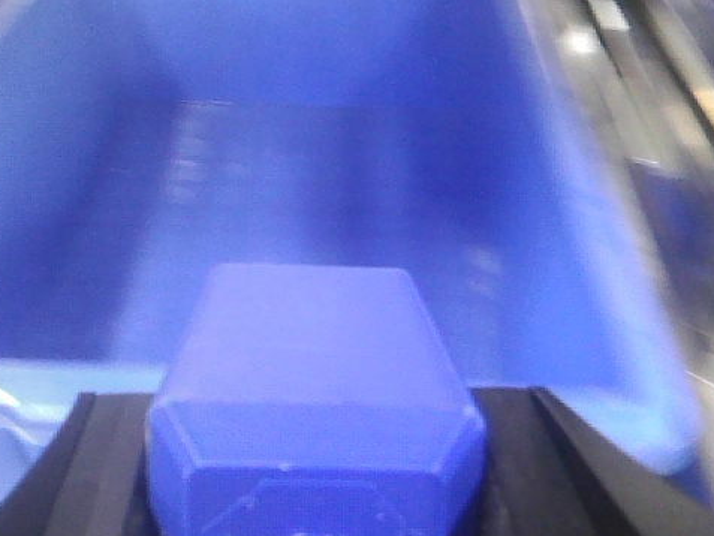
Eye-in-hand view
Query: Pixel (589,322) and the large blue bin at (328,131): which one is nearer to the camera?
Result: Pixel (589,322)
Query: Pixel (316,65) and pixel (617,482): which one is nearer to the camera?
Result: Pixel (617,482)
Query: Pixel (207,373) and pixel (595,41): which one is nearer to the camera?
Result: Pixel (207,373)
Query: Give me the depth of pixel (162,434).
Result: 8.2 centimetres
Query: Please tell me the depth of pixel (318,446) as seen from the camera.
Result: 8.0 centimetres
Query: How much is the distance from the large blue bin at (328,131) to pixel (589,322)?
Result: 38.8 centimetres
